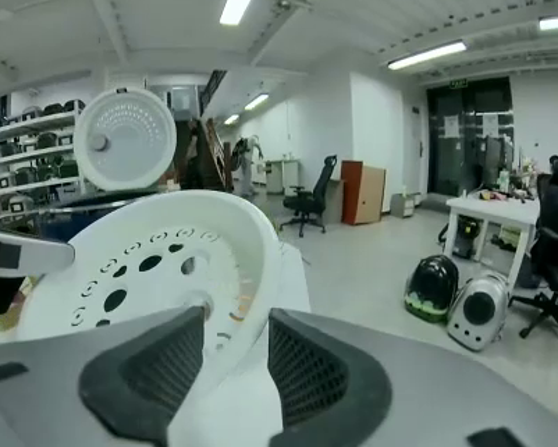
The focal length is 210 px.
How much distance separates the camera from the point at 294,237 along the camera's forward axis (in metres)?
2.82

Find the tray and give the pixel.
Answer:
(157, 265)

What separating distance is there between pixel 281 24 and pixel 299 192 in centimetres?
227.9

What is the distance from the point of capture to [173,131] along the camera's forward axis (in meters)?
0.44

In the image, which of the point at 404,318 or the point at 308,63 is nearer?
the point at 404,318

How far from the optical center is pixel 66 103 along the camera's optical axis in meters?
1.61

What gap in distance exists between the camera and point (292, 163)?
416.5 cm

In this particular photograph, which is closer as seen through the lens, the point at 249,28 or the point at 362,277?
the point at 362,277

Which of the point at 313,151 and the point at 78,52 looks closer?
the point at 78,52

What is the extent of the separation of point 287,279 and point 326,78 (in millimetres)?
3763

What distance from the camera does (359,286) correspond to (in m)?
1.75

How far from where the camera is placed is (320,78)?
3.23m

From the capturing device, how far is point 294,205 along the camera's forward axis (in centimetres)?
303.9

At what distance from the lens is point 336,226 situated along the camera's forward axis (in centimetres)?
327.6

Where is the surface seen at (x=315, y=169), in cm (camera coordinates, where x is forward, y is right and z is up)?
(385.4, 68.7, 99.8)

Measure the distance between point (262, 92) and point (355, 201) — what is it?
328.3 cm

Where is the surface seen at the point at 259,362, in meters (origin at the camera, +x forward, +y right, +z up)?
(0.262, -0.021, -0.191)

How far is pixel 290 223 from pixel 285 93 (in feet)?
9.67
